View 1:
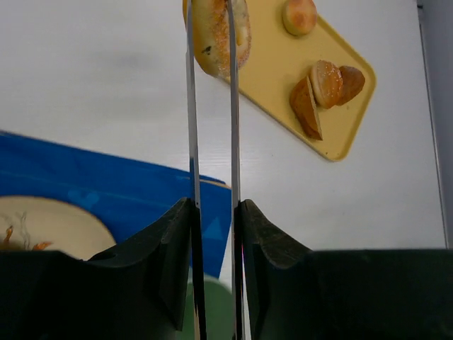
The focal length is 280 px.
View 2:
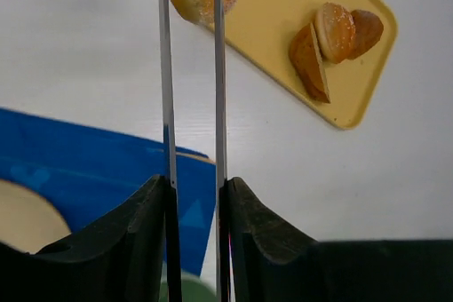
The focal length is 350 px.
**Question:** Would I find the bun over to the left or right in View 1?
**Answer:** right

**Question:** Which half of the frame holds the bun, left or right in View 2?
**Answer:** right

